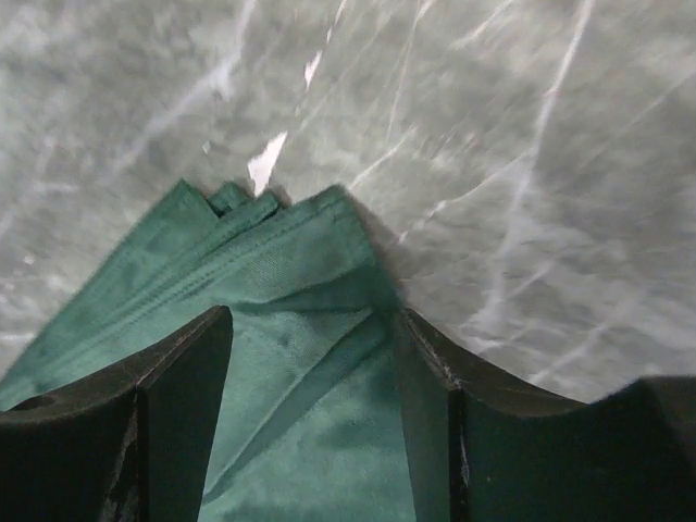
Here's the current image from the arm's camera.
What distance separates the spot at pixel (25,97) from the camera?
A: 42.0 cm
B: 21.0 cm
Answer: B
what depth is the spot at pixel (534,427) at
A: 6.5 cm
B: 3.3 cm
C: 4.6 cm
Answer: C
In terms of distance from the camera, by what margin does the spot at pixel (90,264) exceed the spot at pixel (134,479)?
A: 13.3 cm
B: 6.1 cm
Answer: A
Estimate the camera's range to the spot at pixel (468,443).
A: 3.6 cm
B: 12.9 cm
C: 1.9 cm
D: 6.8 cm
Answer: D
